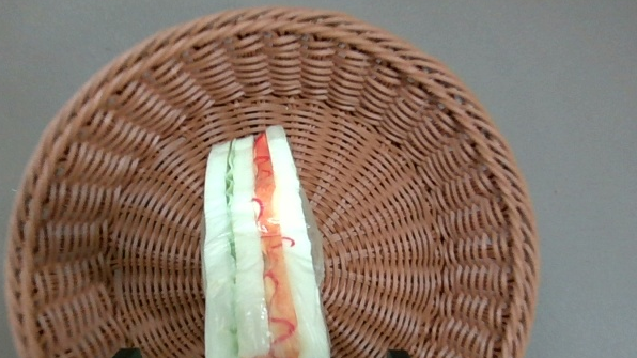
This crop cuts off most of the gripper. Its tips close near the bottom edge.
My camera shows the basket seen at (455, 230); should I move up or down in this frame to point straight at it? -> up
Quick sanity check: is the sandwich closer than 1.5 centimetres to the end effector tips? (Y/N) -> N
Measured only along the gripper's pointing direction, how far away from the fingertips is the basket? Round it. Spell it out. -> eleven centimetres
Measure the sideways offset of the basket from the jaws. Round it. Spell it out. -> right eleven centimetres
